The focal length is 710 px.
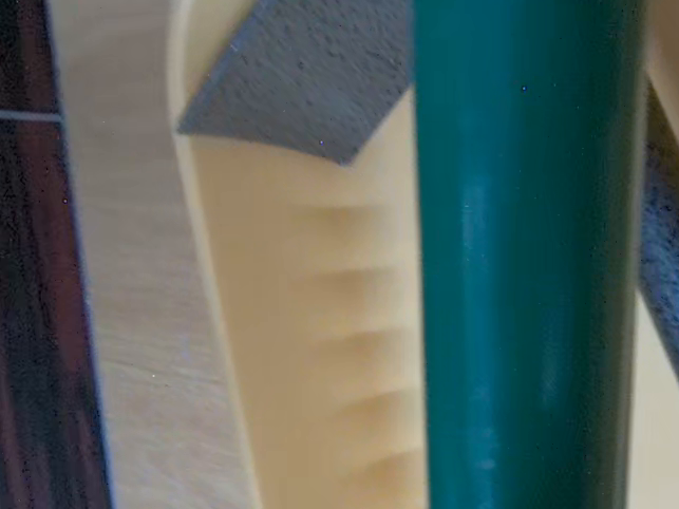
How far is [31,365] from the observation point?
533 millimetres

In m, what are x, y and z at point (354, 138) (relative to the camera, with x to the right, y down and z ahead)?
(0.008, -0.036, 0.253)

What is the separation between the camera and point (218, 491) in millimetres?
387

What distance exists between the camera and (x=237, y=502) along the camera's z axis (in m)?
0.375

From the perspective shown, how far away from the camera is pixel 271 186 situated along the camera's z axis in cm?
23.9

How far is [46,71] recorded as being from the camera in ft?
1.761

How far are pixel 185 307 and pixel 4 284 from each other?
0.187m

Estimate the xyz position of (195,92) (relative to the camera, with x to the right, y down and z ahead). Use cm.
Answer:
(-3.8, -4.3, 22.6)

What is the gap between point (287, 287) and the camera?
0.783 feet

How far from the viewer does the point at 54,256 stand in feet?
1.771

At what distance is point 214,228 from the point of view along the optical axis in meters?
0.232

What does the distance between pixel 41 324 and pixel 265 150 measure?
35.5cm

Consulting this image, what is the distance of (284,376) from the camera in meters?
0.234

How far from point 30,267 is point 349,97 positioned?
356 mm

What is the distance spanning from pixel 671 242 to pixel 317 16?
5.06 inches

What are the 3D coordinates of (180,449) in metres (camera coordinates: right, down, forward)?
(-0.082, 0.101, 0.411)
